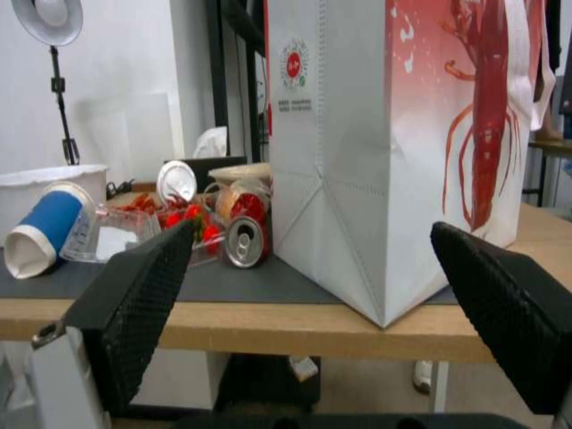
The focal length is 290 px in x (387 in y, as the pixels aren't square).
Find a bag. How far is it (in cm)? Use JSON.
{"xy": [402, 97], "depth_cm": 21.3}
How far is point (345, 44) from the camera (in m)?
0.248
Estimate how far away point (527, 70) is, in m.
0.304
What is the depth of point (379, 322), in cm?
24.3
